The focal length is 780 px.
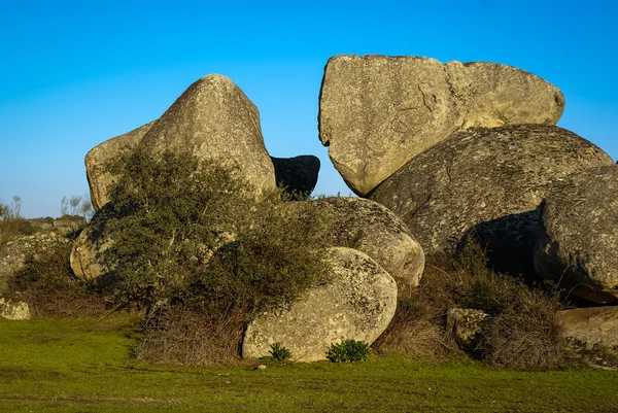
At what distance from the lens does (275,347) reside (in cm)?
1562

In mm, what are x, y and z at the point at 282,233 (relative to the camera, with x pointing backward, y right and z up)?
(-16359, -553, -564)

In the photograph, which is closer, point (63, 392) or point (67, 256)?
point (63, 392)

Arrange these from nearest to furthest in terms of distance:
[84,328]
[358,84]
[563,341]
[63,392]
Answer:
[63,392] < [563,341] < [84,328] < [358,84]

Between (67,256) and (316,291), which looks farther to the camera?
(67,256)

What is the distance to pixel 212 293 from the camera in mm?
16297

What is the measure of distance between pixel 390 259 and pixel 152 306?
579cm

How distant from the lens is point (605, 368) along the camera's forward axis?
15352 mm

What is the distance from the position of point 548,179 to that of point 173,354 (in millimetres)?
13115

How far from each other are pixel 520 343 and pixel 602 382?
1764 mm

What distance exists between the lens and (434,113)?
88.4 ft

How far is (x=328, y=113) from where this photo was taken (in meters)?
26.4

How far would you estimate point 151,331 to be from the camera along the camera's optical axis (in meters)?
16.3

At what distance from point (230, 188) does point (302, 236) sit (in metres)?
2.95

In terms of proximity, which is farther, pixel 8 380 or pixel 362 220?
pixel 362 220

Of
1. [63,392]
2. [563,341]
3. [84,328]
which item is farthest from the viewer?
[84,328]

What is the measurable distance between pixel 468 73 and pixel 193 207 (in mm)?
14444

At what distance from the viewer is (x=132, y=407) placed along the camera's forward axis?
1175 cm

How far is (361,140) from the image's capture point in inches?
1041

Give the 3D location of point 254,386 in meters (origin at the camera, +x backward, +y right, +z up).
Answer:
(-13.52, -0.94, -3.14)

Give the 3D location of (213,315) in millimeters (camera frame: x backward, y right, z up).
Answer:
(-16203, -1988, -2278)

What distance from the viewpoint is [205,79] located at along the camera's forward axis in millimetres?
22922

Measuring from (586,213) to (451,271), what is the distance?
4721 mm
